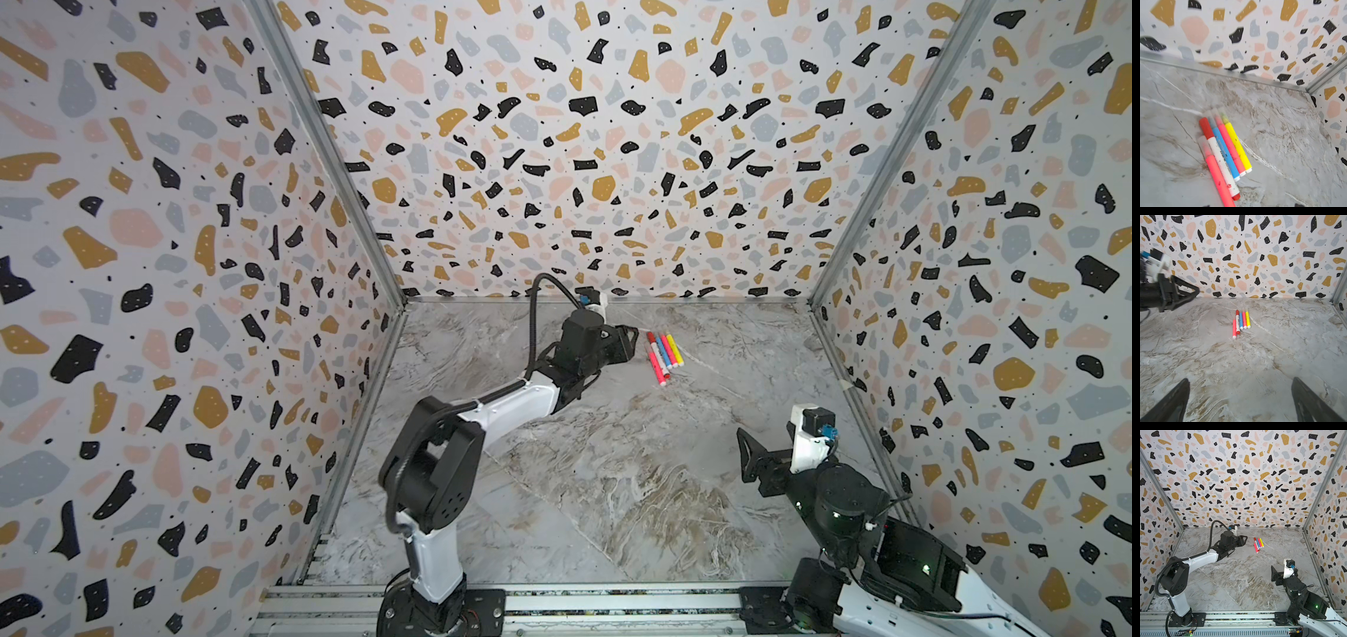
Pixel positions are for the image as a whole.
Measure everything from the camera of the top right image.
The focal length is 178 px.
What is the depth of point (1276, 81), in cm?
60.8
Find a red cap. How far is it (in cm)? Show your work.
Pixel: (1206, 128)
Edges: (1201, 118), (1210, 137)
Span in pixels = sqrt((1210 - 1201)^2 + (137 - 118)^2) = 21 px
Real span ≈ 3.8 cm
Depth = focal length * real span / span in pixels = 178 * 3.8 / 21 = 32.2 cm
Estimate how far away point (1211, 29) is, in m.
0.377
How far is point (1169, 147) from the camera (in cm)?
28.0
